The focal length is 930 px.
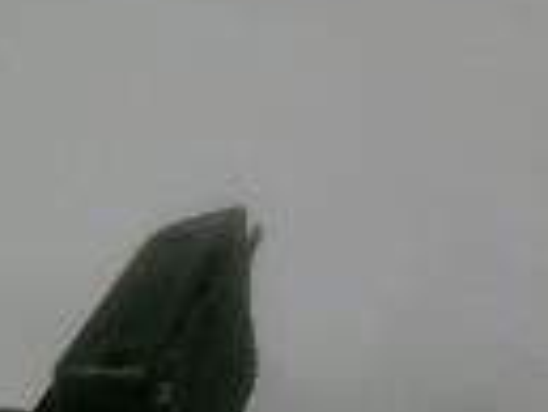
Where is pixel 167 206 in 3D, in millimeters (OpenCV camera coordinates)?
(-22, 0, 201)

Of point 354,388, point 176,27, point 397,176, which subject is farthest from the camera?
point 176,27

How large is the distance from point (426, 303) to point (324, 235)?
0.088ft

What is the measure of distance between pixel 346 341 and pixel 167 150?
0.064 meters

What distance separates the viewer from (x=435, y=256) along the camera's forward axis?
19.2 centimetres

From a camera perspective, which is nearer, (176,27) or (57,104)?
(57,104)

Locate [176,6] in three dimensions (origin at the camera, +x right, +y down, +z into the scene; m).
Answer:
(-0.025, -0.052, 0.249)

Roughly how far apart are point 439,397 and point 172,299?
98mm

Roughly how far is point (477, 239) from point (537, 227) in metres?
0.014

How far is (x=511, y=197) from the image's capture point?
0.668 feet

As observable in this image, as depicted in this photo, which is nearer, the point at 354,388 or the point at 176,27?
the point at 354,388

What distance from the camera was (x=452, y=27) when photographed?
246 millimetres

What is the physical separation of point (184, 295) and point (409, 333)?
0.332ft

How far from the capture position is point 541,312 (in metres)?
0.183

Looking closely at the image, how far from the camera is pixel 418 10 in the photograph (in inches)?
9.84

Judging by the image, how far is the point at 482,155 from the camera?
0.213 meters

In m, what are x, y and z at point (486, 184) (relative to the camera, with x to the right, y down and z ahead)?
(0.049, -0.005, 0.206)

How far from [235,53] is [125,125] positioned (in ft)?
0.120

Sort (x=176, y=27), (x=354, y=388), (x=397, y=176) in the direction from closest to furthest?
(x=354, y=388) → (x=397, y=176) → (x=176, y=27)

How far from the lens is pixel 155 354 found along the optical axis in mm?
76

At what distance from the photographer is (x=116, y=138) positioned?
0.215m

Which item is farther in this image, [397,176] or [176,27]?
[176,27]

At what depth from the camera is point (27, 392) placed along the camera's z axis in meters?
0.170
